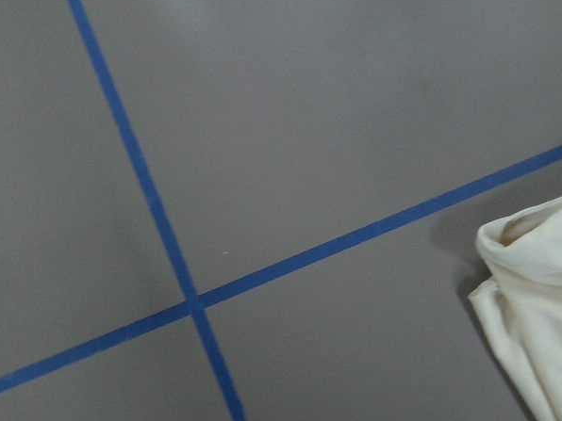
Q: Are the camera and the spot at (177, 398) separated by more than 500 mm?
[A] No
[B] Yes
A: [A] No
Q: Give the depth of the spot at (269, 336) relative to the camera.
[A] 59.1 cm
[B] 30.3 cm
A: [B] 30.3 cm
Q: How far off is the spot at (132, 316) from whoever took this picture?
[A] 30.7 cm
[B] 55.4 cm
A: [A] 30.7 cm
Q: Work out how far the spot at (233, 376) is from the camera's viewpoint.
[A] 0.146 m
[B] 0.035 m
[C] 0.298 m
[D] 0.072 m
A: [C] 0.298 m
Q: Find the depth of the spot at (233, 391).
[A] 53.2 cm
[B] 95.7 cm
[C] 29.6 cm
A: [C] 29.6 cm
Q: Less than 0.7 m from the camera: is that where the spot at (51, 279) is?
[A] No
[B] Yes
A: [B] Yes
